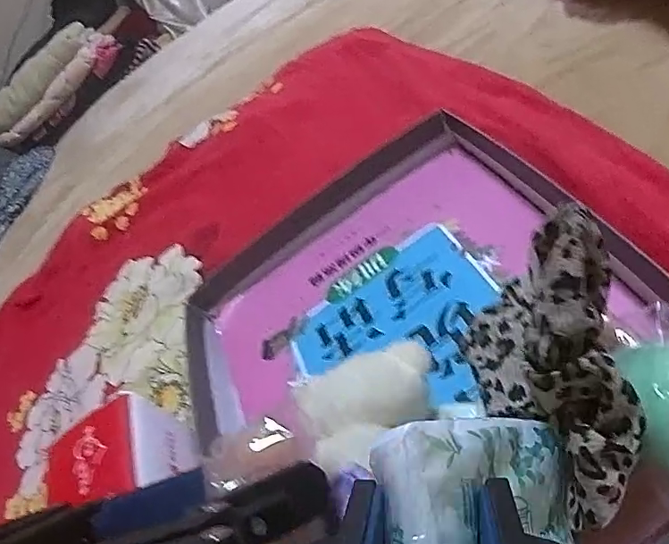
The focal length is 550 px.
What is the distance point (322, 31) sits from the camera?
803mm

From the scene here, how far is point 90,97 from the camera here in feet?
5.84

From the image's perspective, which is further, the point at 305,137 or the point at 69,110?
the point at 69,110

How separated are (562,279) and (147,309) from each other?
41.1cm

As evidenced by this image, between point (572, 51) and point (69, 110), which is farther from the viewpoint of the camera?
point (69, 110)

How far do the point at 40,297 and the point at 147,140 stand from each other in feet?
1.16

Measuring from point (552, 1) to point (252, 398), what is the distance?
19.70 inches

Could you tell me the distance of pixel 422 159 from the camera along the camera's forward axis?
14.73 inches

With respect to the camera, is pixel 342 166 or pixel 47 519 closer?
pixel 47 519

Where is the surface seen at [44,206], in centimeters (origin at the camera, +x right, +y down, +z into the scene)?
(-68.0, -17.1, 114.9)

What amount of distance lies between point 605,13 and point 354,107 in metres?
0.26

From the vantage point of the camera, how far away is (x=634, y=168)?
268 mm

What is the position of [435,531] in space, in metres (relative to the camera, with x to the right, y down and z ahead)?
(0.022, 0.059, 0.114)

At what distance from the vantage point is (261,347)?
1.145 feet

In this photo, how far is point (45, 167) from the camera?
1.51 metres

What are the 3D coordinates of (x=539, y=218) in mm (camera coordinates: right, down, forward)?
(112, -32, 287)

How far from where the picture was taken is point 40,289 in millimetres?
689

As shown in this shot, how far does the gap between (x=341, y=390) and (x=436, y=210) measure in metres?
0.17

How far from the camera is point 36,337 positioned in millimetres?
624

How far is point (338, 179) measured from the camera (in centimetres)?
37.6

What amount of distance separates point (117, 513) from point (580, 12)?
0.55 metres

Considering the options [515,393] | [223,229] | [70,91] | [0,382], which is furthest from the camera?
[70,91]

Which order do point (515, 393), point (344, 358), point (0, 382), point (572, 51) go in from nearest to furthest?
point (515, 393) → point (344, 358) → point (572, 51) → point (0, 382)
